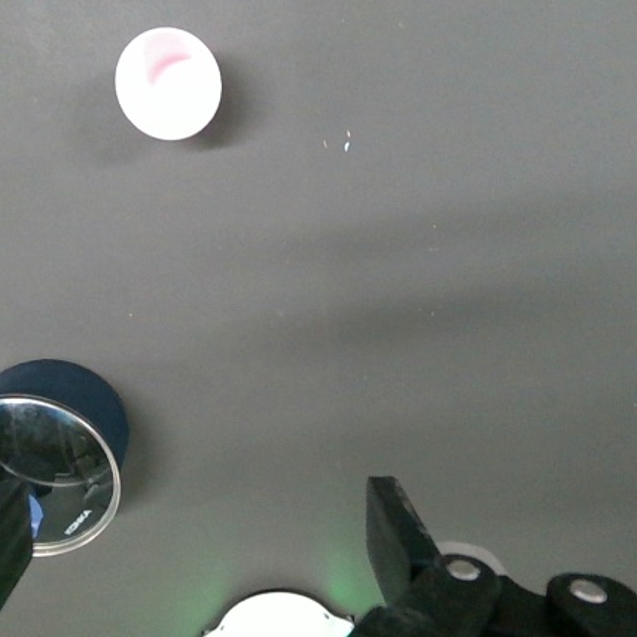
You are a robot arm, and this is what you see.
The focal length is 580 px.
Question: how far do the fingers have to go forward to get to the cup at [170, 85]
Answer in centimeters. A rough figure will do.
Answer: The cup at [170, 85]: 31 centimeters.

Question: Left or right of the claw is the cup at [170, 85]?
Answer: Should be left.

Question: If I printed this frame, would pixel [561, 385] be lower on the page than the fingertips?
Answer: No.

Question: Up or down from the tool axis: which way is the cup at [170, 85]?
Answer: Move up.

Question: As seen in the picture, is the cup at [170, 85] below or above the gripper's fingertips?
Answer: In the picture, the cup at [170, 85] is above the gripper's fingertips.

